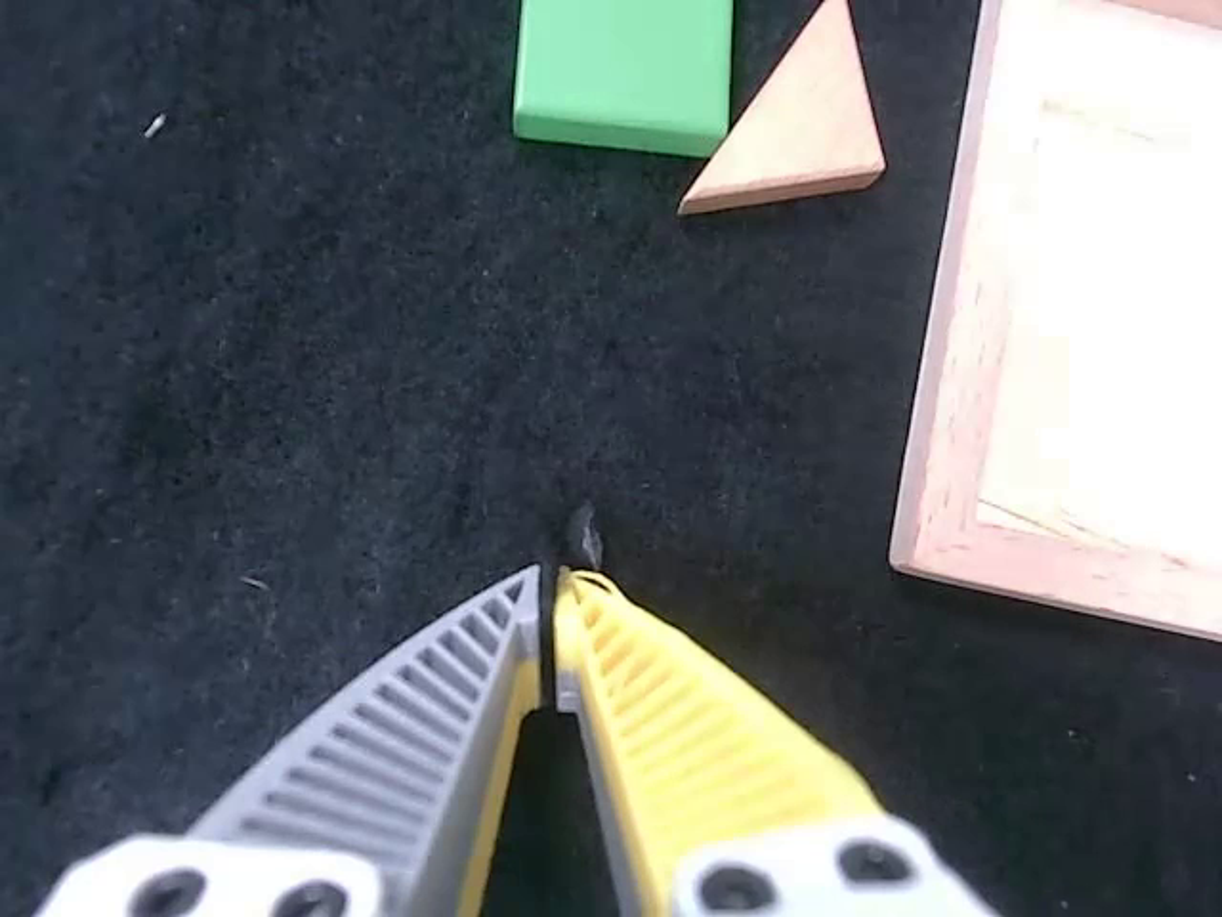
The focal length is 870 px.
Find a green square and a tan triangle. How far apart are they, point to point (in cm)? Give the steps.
Green square: at (625, 73), depth ≈ 13.9 cm
Tan triangle: at (793, 138), depth ≈ 14.2 cm
Difference across the image ≈ 2.9 cm
Depth difference = 14.2 − 13.9 = 0.3 cm
Straight-line distance = √(difference across the image² + depth difference²) = √(2.9² + 0.3²) = 2.9 cm
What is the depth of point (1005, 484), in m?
0.143
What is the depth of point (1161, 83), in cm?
15.4
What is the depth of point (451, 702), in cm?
9.7
